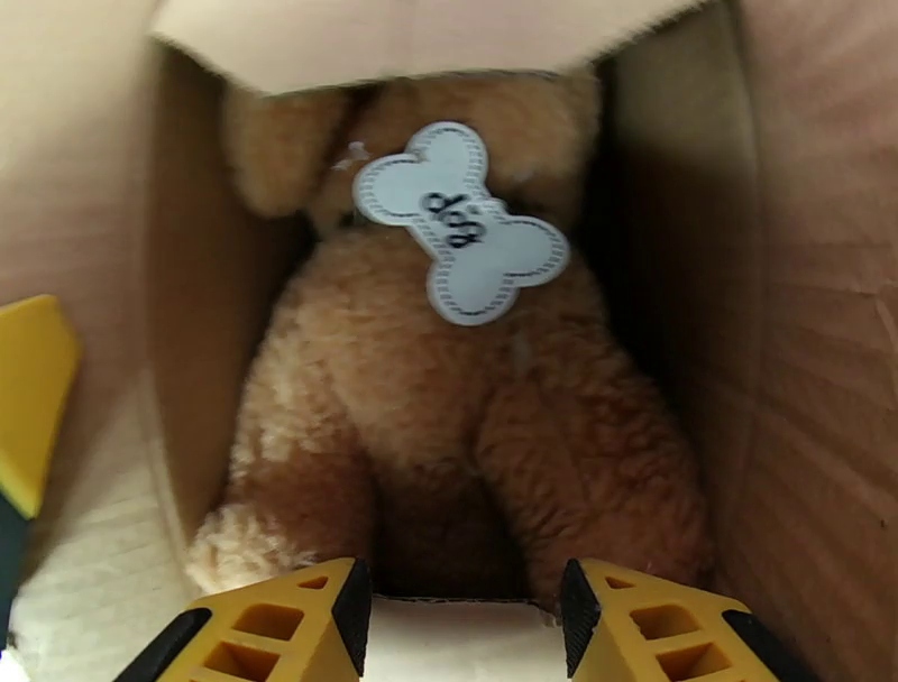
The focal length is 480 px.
Operator: What translation vector, in inches, points from the camera to the fluffy tan stuffed dog? Axes: x right, y down, z forward.
Robot: (-0.1, 0.6, 4.5)
Operator: Give three numbers, x, y, z, in inches: the position of the pale bone-shaped tag relative to the camera, with axes x right, y down, z forward.
Robot: (0.0, -1.2, 4.7)
